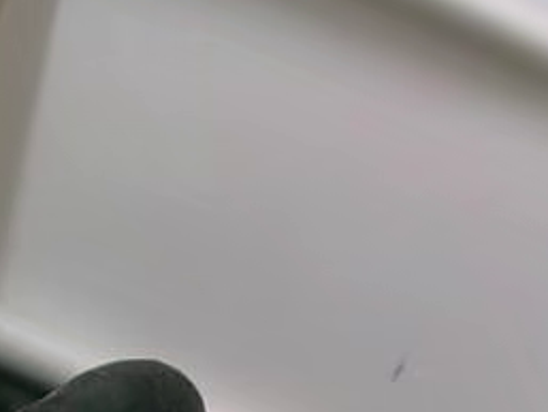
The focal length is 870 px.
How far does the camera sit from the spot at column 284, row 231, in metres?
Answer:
0.528 metres.
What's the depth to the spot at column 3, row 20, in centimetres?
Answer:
53.1 centimetres.
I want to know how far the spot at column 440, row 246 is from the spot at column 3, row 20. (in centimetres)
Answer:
29.1 centimetres.
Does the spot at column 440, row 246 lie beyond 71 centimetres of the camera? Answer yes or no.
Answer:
No.
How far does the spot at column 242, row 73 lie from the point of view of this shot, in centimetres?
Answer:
52.2 centimetres.
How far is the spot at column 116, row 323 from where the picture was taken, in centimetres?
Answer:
53.3 centimetres.
